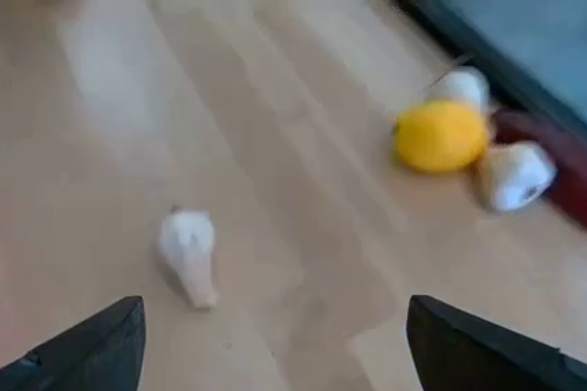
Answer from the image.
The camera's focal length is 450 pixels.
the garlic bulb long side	0.059 metres
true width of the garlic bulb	0.032 metres
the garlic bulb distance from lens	0.284 metres
